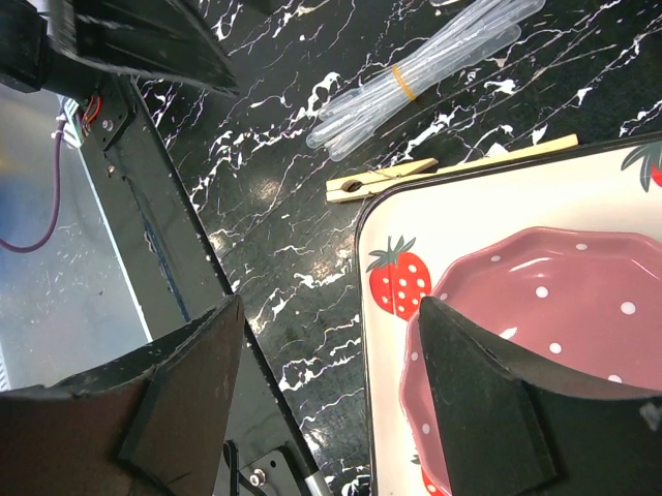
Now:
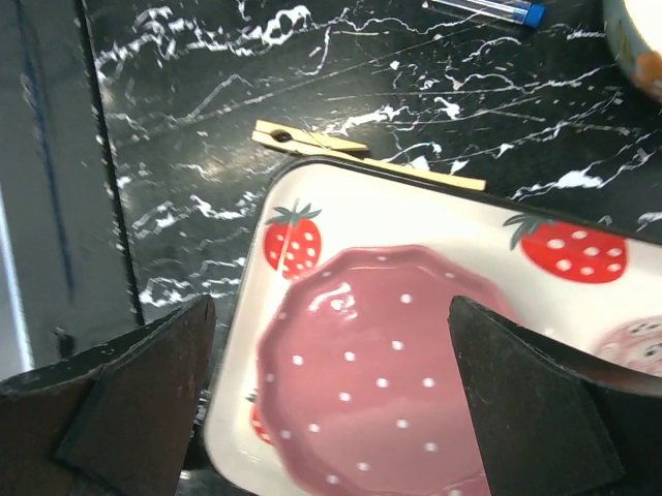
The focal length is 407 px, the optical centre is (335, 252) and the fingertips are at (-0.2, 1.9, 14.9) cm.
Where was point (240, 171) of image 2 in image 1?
[327, 234]
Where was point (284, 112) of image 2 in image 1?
[347, 165]
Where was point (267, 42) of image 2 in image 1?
[312, 116]
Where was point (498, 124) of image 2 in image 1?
[563, 75]
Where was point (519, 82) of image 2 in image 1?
[567, 25]
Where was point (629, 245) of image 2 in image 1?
out of view
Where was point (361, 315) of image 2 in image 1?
[499, 327]
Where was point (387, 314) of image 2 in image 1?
[528, 316]
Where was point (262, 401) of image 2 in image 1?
[425, 457]
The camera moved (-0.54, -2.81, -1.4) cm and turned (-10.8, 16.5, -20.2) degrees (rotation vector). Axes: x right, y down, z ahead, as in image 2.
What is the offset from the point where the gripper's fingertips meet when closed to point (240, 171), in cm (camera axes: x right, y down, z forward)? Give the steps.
Same point in image 1: (327, 234)
Lens distortion: small
Corrected for the turn = (327, 234) rotated by (10.8, -16.5, 20.2) degrees = (228, 131)
Shift in y = 131 - 171 = -40 px
Pixels from centre = 131 - 252 = -121 px
Depth = (focal length · move down - pixels from centre · move ahead) / shift = (407 · (-2.81) - (-121) · (-1.4)) / (-40) = (-1143.67 - 169.4) / (-40) = -1313.07 / (-40) = 32.8 cm
Right of the camera = (x - centre x) · depth / focal length = (240 - 335) · 32.8 / 407 = -7.7 cm
Down from the camera = (y - centre y) · depth / focal length = (171 - 252) · 32.8 / 407 = -6.5 cm
From the fingertips = (right, down, depth) - fingertips = (-7.7, -6.5, 32.8) - (-0.2, 1.9, 14.9) = (-7.5, -8.4, 17.9) cm
Would closing now pinch that exact spot? no
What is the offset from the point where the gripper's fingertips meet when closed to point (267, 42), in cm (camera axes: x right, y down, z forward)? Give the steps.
Same point in image 1: (312, 116)
Lens distortion: small
Corrected for the turn = (312, 116) rotated by (10.8, -16.5, 20.2) degrees = (255, -5)
Shift in y = -5 - 42 = -47 px
Pixels from centre = -5 - 252 = -257 px
Depth = (focal length · move down - pixels from centre · move ahead) / shift = (407 · (-2.81) - (-257) · (-1.4)) / (-47) = (-1143.67 - 359.8) / (-47) = -1503.47 / (-47) = 32.0 cm
Right of the camera ≈ -5.4 cm
Down from the camera ≈ -16.7 cm
From the fingertips = (right, down, depth) - fingertips = (-5.4, -16.7, 32.0) - (-0.2, 1.9, 14.9) = (-5.2, -18.6, 17.1) cm
Would closing now pinch that exact spot? no
